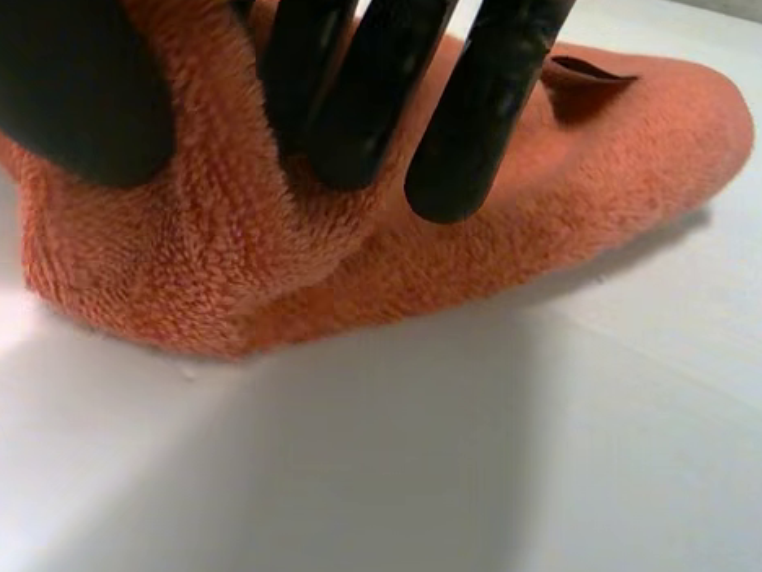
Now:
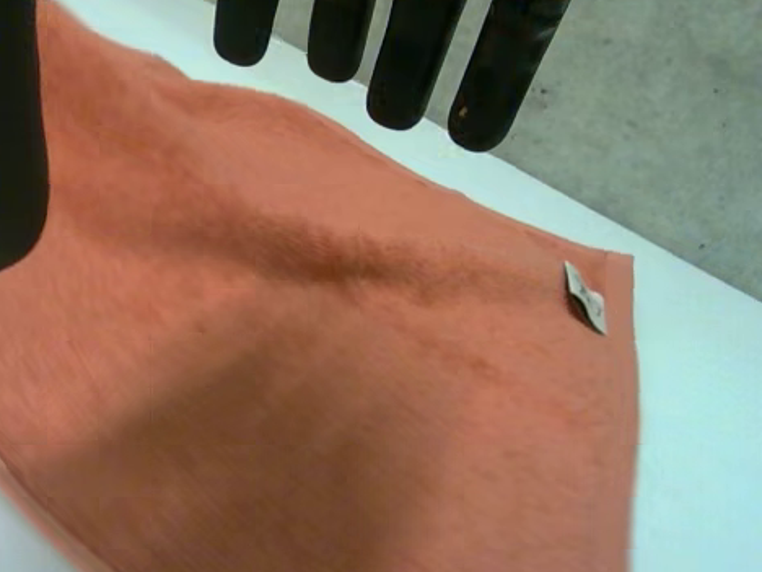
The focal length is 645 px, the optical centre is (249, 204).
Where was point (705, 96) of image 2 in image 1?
out of view
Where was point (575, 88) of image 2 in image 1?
out of view
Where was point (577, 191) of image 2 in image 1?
out of view
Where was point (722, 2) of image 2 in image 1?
out of view
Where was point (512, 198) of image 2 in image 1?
out of view
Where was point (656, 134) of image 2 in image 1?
out of view
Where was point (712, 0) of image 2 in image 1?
out of view
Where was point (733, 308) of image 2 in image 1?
out of view
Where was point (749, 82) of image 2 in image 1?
out of view
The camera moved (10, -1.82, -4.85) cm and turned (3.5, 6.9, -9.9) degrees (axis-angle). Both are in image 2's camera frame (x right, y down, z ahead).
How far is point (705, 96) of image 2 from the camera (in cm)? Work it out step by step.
Same point in image 1: out of view, so can't triangulate
Estimated depth ~ 54.4 cm
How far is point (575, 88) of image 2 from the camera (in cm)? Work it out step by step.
Same point in image 1: out of view, so can't triangulate
Estimated depth ~ 59.8 cm
